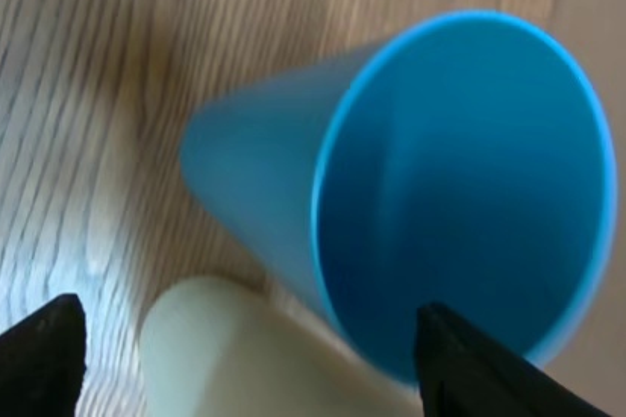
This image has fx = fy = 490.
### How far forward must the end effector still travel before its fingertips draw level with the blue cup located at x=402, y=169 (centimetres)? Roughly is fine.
About 10 centimetres, forward only.

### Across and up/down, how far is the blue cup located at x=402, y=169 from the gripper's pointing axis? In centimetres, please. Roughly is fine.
The gripper should go 6 centimetres right and 2 centimetres down.

